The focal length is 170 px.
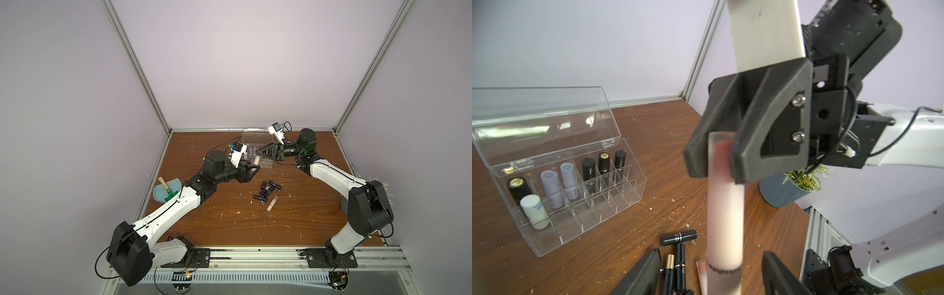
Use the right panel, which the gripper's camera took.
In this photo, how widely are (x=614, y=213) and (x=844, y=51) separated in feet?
1.317

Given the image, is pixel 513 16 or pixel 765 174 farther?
pixel 513 16

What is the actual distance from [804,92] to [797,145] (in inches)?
1.12

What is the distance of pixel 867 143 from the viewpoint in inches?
7.03

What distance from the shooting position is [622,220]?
0.334m

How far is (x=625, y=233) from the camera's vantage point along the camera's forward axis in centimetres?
32.1

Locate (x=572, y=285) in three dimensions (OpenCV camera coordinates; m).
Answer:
(-0.204, 0.174, 0.247)

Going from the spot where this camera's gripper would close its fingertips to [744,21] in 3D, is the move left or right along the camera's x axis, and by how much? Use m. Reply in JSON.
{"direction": "right", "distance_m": 0.025}

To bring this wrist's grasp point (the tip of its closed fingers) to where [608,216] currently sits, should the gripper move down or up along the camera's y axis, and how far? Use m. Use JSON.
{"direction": "down", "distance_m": 0.051}

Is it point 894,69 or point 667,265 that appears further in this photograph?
point 894,69

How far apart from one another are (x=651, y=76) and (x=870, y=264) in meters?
0.759

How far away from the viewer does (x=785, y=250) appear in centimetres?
46.1

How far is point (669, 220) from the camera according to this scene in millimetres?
373

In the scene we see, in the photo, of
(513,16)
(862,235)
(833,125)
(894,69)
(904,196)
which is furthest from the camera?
(862,235)

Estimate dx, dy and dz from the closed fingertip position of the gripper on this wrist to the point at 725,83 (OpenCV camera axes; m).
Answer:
(0.011, -0.097, 0.012)

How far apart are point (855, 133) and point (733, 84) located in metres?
0.156

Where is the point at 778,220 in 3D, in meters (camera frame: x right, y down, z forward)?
(0.218, 0.177, 0.521)

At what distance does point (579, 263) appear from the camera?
26.6cm

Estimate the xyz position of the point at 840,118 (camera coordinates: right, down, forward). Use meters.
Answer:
(0.094, -0.028, 0.118)

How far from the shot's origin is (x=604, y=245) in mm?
296

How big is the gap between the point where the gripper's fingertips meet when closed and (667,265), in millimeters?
258

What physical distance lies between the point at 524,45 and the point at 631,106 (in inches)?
10.27

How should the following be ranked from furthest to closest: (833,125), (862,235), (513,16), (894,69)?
(862,235)
(894,69)
(513,16)
(833,125)

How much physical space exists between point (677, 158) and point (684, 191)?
0.113 metres

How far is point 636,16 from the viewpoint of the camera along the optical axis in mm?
444

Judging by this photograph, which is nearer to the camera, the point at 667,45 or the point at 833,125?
the point at 833,125

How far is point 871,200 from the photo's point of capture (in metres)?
0.525
